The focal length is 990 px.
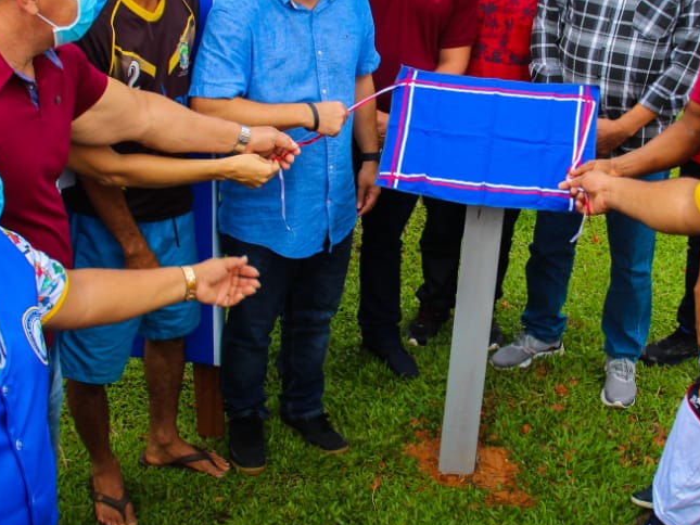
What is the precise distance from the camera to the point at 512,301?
5072 mm

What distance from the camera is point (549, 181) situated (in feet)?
10.7

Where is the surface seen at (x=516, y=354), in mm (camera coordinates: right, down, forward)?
(763, 420, 4518)

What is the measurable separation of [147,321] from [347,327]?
4.66ft

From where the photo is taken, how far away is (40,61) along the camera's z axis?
267 centimetres

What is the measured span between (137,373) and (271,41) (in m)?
1.85

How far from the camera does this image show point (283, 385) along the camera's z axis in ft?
13.1

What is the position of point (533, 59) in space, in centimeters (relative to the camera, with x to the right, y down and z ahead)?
(78, -87, 412)

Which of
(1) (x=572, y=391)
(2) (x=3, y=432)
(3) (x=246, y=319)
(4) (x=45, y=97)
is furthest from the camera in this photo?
(1) (x=572, y=391)

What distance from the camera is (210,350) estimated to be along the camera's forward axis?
3.86 metres

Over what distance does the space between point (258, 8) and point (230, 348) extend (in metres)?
1.25

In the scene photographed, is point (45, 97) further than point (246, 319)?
No

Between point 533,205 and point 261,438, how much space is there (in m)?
1.42

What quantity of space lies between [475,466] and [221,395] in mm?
1040

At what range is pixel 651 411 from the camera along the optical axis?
167 inches

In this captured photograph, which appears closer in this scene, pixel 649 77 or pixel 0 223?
pixel 0 223

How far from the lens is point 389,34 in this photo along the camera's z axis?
155 inches

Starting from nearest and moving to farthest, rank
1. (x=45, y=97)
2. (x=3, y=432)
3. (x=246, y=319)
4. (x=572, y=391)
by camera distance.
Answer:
(x=3, y=432)
(x=45, y=97)
(x=246, y=319)
(x=572, y=391)

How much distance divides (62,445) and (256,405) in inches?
32.1

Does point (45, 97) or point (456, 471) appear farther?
point (456, 471)

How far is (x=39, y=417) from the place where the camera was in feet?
7.69

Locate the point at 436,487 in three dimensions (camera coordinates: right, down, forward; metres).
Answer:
(0.34, 0.85, 3.81)

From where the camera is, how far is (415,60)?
13.0 ft
